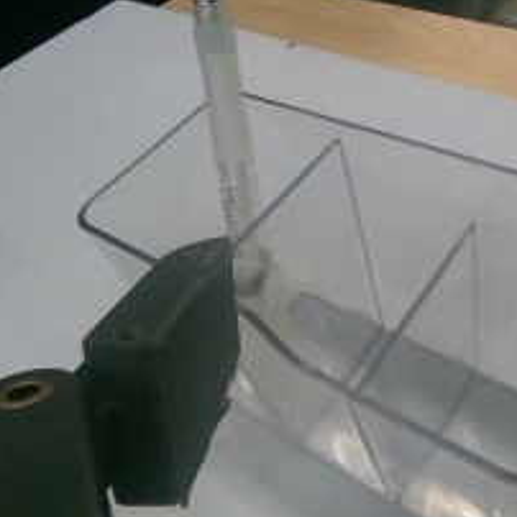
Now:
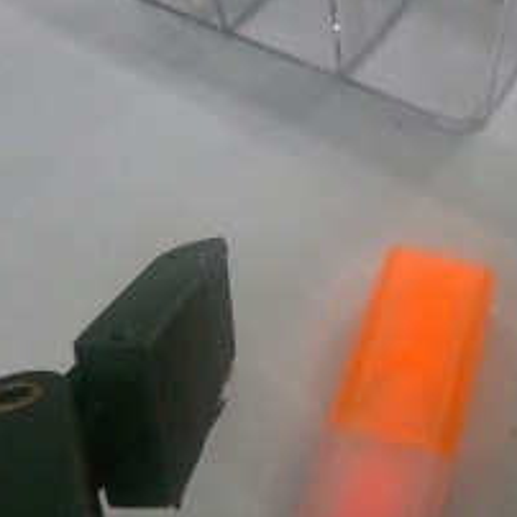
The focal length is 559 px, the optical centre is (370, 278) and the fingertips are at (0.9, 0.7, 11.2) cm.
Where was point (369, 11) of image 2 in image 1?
[422, 424]
